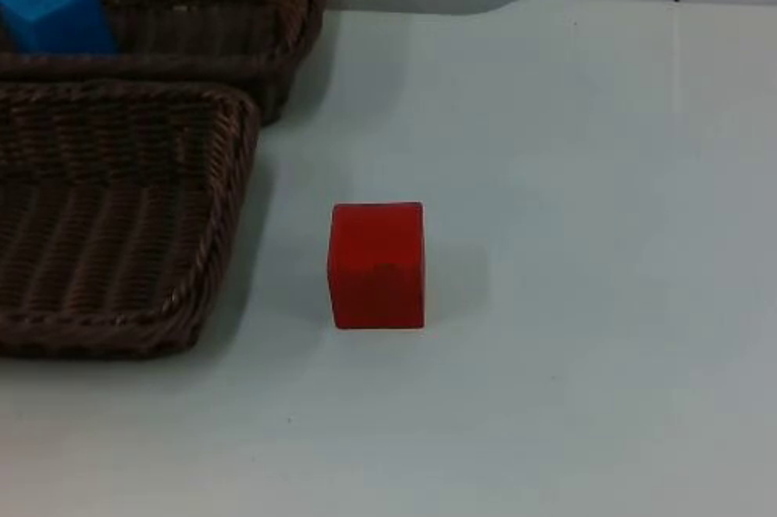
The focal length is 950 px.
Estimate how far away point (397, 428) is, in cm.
47.7
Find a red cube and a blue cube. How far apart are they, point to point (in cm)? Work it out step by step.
Red cube: pixel (376, 240), depth ≈ 49.3 cm
Blue cube: pixel (54, 13), depth ≈ 61.1 cm
Offset in the image plane ≈ 26.2 cm
Depth offset = 61.1 - 49.3 = 11.8 cm
Distance = √(offset in the image plane² + depth offset²) = √(26.2² + 11.8²) = 28.7 cm
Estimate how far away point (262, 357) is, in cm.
51.0
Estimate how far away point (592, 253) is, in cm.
55.2
